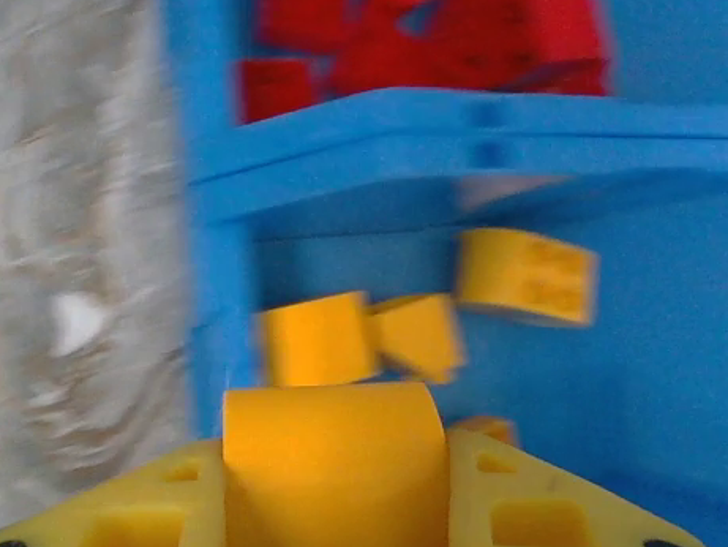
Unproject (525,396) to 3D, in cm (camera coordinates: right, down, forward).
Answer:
(7.5, 5.7, 29.9)

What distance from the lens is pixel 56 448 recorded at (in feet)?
0.687

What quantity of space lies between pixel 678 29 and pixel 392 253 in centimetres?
16.5

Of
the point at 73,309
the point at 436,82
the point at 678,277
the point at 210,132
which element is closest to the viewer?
the point at 210,132

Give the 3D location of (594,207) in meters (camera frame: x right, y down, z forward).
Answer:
(0.103, -0.030, 0.281)

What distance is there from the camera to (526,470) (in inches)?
3.13

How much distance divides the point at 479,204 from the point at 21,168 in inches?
6.54

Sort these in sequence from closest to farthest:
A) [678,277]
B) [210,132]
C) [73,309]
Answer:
1. [210,132]
2. [73,309]
3. [678,277]

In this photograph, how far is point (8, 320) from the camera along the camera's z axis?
0.672 feet

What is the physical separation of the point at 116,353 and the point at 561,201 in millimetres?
182

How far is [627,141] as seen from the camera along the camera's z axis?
18.5 centimetres

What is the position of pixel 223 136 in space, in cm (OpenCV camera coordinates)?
(-4.1, -4.0, 17.5)

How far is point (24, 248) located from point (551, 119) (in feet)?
0.585

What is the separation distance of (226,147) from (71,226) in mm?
80

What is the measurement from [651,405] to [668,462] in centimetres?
2.6

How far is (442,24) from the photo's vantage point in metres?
0.270

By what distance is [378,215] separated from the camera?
217mm

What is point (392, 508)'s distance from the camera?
0.249ft

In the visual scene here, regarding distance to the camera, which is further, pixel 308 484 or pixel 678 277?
pixel 678 277

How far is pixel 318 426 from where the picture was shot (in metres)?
0.080

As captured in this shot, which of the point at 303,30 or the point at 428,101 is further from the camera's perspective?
the point at 303,30

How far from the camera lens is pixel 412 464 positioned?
79 millimetres

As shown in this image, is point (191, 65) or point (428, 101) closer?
point (428, 101)
